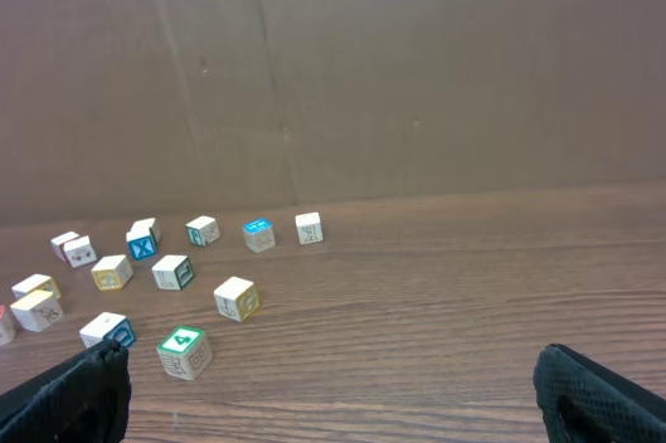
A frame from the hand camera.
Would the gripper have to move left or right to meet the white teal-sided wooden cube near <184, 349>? Looks like left.
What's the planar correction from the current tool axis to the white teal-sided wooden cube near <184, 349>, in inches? Shift 5 inches left and 7 inches down.
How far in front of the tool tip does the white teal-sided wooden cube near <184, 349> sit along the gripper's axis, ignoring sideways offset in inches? Roughly 7 inches.
